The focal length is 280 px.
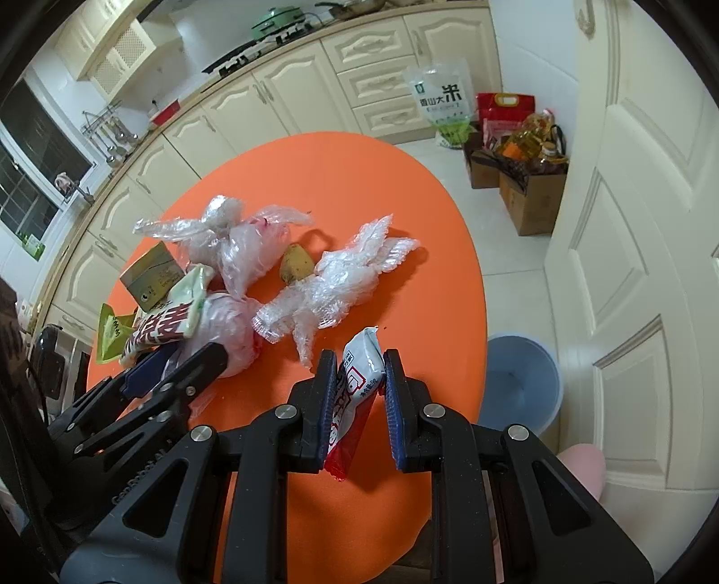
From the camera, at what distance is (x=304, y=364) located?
0.16 metres

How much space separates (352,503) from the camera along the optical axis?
0.11 meters

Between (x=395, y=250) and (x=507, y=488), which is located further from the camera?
(x=395, y=250)

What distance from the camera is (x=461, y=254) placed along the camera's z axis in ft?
0.54

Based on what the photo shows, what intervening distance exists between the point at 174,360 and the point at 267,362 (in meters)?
0.06

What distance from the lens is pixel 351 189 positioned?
229mm

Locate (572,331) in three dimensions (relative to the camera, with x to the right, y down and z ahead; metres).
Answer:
(0.578, 0.108, 0.573)

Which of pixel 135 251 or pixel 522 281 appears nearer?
pixel 135 251

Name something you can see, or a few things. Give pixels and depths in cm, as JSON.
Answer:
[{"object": "round orange table", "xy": [404, 188], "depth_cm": 20.9}, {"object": "blue bin", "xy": [522, 382], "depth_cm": 65.0}, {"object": "white-and-red snack wrapper", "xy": [355, 395], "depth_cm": 10.5}]

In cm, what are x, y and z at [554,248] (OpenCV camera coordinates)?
(61.3, -13.3, 69.7)

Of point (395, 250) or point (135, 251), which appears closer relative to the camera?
point (395, 250)

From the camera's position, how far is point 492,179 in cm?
102.0

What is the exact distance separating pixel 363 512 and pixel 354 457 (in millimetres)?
32

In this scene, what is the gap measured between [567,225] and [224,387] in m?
0.80

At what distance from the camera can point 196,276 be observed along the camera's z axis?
0.16 meters

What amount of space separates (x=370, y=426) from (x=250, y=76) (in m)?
1.63

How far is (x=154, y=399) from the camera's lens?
0.336 feet

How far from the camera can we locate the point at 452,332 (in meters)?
0.14
